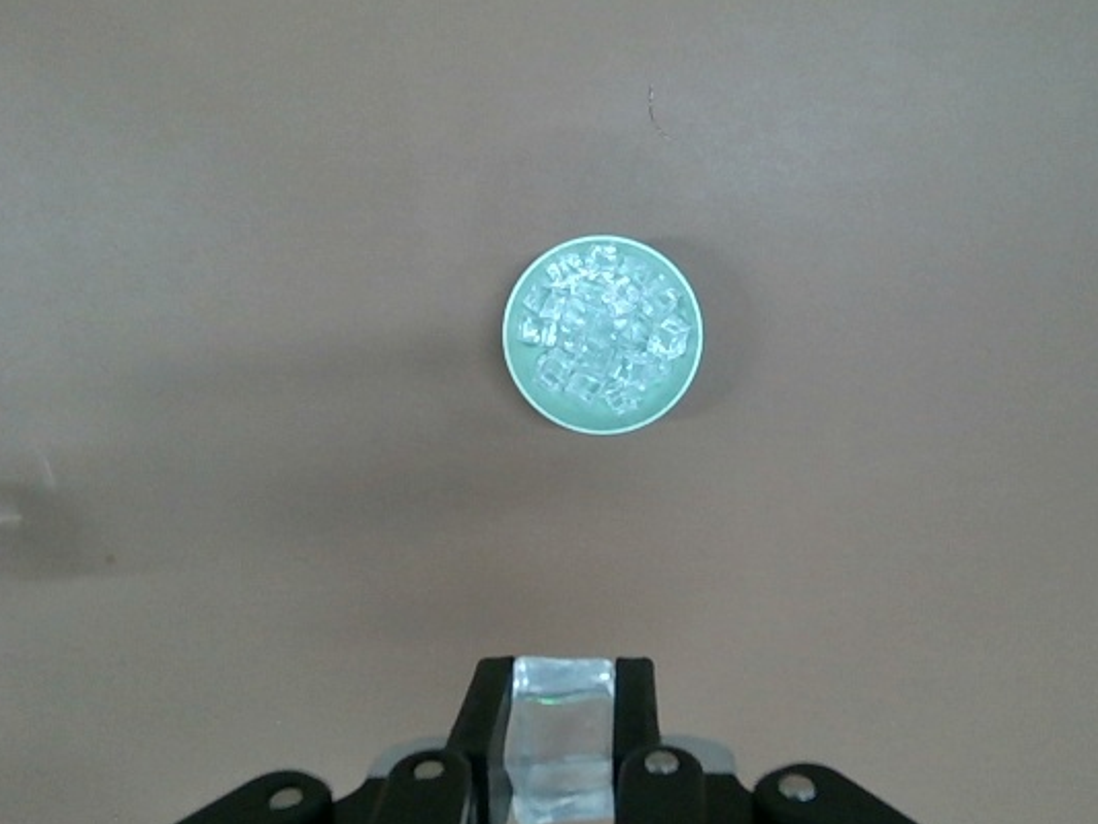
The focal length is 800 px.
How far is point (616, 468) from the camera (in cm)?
60.8
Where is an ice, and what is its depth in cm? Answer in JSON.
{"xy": [563, 697], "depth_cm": 15.0}
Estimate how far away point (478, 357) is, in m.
0.591
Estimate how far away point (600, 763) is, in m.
0.136
